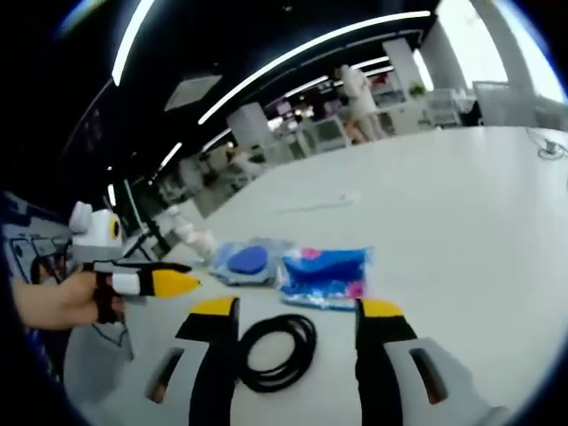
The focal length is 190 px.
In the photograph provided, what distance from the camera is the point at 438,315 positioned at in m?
0.13

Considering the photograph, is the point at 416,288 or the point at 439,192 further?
the point at 439,192

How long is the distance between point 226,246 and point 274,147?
3.55m

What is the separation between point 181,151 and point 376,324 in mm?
6106

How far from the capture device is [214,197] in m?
4.90

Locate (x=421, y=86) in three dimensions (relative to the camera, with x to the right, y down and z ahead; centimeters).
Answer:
(229.2, -218.7, 201.5)

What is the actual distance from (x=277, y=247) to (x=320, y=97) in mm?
3273

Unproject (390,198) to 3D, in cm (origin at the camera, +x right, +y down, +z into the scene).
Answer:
(22.9, -3.3, 36.1)

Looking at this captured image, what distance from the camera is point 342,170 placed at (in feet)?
2.09

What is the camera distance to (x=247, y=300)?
0.29 meters

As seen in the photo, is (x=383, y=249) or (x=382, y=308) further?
(x=383, y=249)

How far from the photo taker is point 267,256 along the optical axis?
368mm

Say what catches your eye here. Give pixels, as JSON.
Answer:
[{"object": "cable", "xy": [277, 348]}]

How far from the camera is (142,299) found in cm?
45.8

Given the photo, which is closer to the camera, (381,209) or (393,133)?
(381,209)

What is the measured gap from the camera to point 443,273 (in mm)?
164

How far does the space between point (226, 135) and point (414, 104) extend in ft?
17.07

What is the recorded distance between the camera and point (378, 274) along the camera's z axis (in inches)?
8.82
